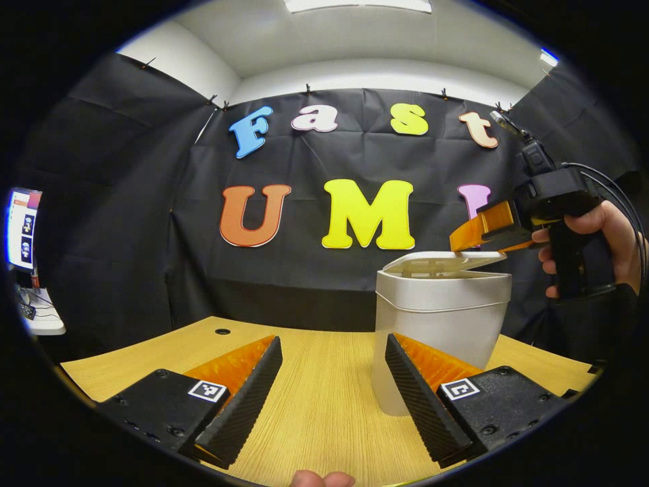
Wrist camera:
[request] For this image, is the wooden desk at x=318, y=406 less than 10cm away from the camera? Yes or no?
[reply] No.
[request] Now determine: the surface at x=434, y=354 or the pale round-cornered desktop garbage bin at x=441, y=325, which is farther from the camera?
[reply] pale round-cornered desktop garbage bin at x=441, y=325
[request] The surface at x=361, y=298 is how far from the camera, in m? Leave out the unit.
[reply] 0.715
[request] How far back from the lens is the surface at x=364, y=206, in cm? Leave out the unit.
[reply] 78.5
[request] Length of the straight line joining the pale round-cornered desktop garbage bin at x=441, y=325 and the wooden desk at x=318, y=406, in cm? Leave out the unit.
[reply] 27.3
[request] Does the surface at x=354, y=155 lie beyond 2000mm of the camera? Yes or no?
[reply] No.
